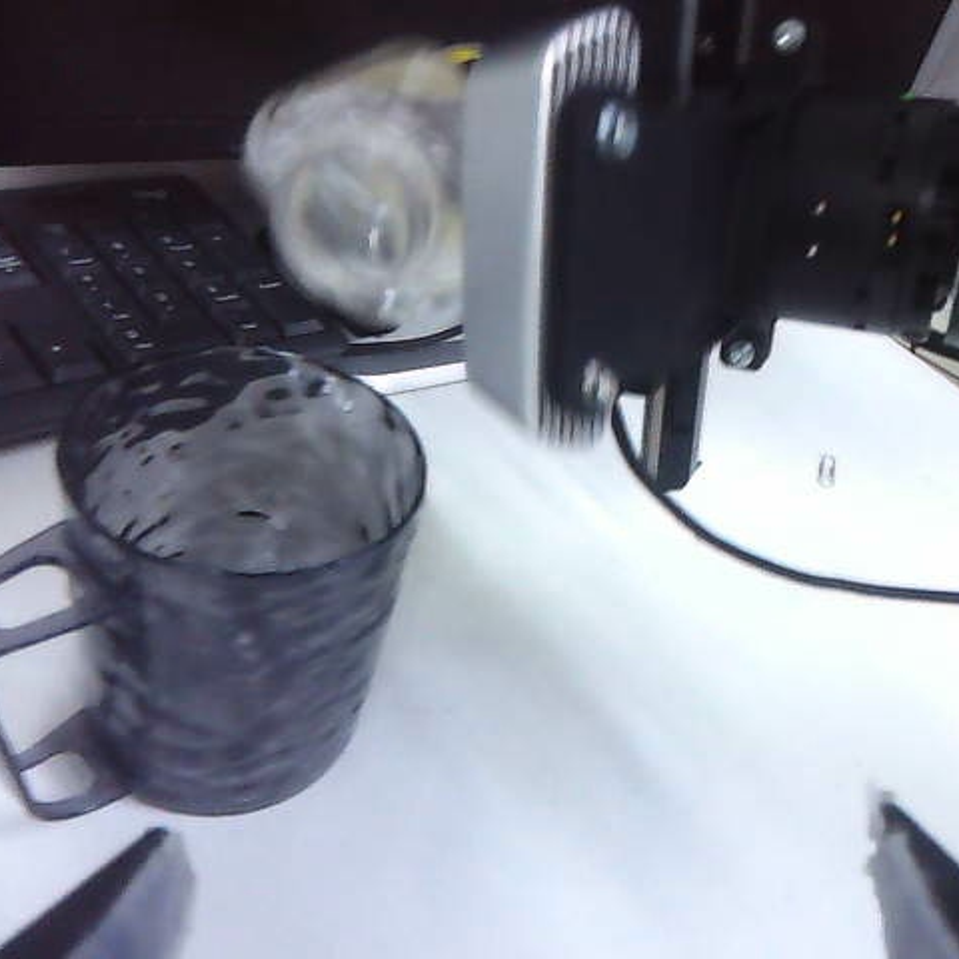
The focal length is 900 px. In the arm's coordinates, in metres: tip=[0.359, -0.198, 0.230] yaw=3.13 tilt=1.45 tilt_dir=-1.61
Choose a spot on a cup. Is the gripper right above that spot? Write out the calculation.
Cup: at (238, 580)
Spot straight below the gripper: below the image
Offset right in the image ≈ -0.054 m
Offset up in the image ≈ 0.077 m
Image right, in the arm's axes = (cos(yaw), sin(yaw)) = (cos(3.13), sin(3.13)) = (-1.000, 0.012)
Image up, in the arm's axes = (-sin(yaw), cos(yaw)) = (-0.012, -1.000)
Move = offset right × image right + offset up × image up = -0.054 × (-1.000, 0.012) + 0.077 × (-0.012, -1.000) = (0.053, -0.078) m
Target = tip + move = (0.359, -0.198) + (0.053, -0.078) = (0.412, -0.276) m
Length of the move = √(0.053² + (-0.078)²) = 0.094 m
Lined up (within 0.02 m)? 0.094 ≥ 0.02, so no
